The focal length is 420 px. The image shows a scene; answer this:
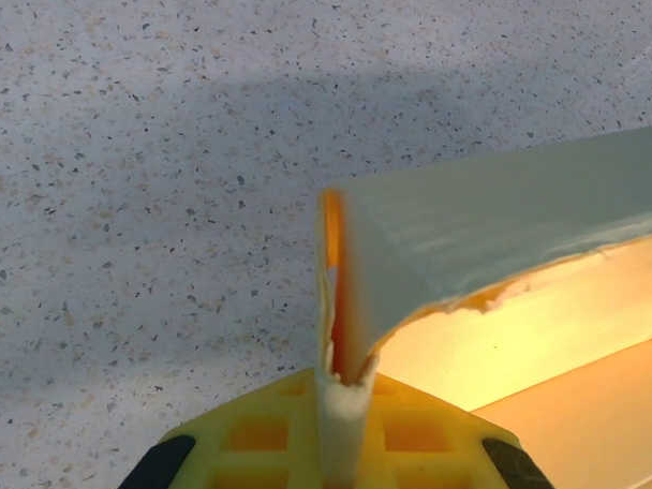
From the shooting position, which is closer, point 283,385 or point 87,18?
point 283,385

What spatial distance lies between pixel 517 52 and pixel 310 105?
0.146 meters

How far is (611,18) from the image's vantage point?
0.289 m

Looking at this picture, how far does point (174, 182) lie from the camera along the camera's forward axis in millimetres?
184

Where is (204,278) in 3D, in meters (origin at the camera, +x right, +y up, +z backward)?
(-0.051, -0.014, -0.177)

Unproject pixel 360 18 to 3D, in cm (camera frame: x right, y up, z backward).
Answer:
(2.0, 12.9, -23.5)

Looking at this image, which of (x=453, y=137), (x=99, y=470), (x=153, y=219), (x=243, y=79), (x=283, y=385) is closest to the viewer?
(x=283, y=385)

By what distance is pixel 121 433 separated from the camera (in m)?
0.155

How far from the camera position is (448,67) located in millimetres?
240

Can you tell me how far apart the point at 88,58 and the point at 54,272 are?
0.100 meters

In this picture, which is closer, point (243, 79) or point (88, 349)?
point (88, 349)

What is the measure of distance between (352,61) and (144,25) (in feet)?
0.348

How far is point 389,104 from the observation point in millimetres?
223

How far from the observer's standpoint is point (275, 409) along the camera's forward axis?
0.237ft

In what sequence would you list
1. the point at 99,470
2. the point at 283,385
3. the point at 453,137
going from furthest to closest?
the point at 453,137 → the point at 99,470 → the point at 283,385

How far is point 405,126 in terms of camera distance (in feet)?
0.727

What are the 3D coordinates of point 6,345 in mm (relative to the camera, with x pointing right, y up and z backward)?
(-117, -37, -154)

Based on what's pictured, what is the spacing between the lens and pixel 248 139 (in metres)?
0.198

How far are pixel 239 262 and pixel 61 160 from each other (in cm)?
8.6

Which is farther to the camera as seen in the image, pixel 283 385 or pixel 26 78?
pixel 26 78

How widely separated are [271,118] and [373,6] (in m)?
0.100

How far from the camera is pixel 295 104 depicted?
0.209 m

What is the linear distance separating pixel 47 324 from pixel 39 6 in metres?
0.146
